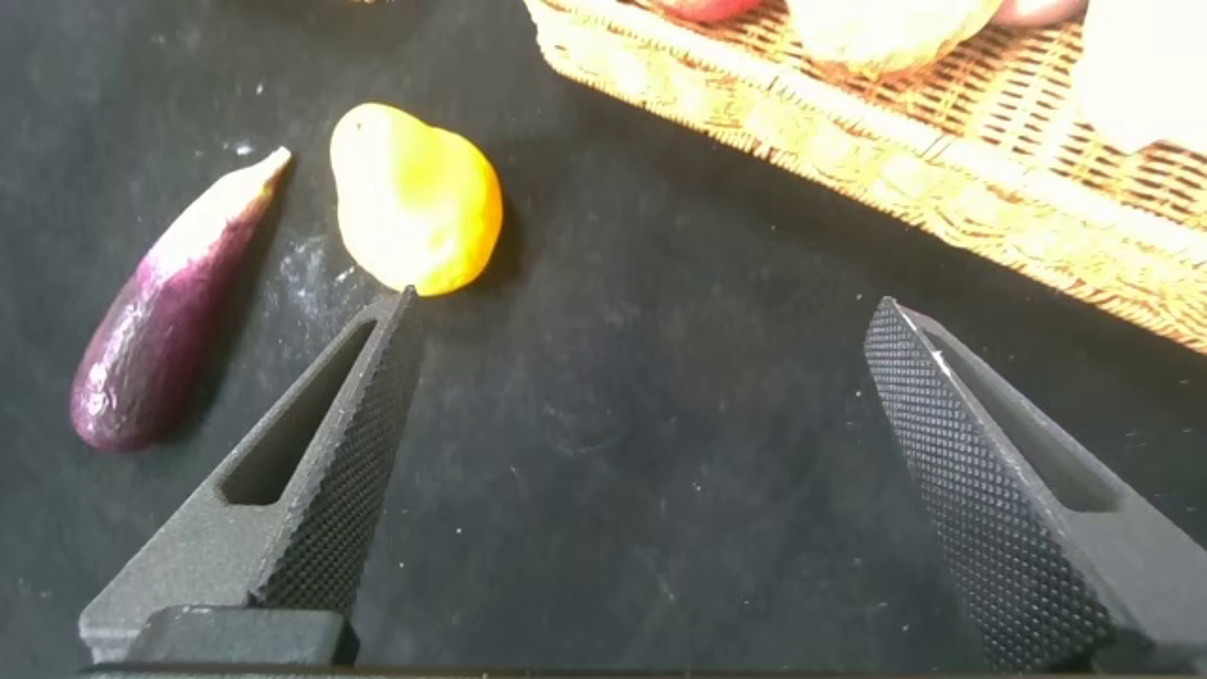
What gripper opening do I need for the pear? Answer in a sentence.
A gripper closing on the pear needs an opening of about 7.0 cm.
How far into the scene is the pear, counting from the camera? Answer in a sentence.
The camera's distance to the pear comes out to 24.4 cm.
